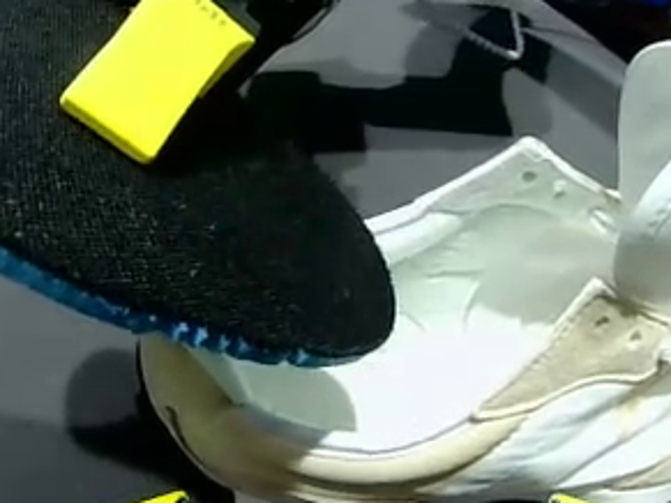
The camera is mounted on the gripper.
Q1. Of the shoe at (x=524, y=356) and the surface at (x=413, y=114), which one is farther from the camera?
A1. The surface at (x=413, y=114).

Q2. Estimate how far from the lens the surface at (x=160, y=404) is.
A2. 12.7 cm.

Q3. Find the distance between the surface at (x=379, y=298) and the camera.
A3. 11.5 cm.

Q4. Who is nearer to the camera, the surface at (x=584, y=488) or the surface at (x=10, y=356)?
A4. The surface at (x=584, y=488).

Q5. Compute the depth of the surface at (x=125, y=28) in camera coordinates.
A5. 8.1 cm.

Q6. How much distance separates the camera from the surface at (x=181, y=266)?
A6. 7.4 cm.

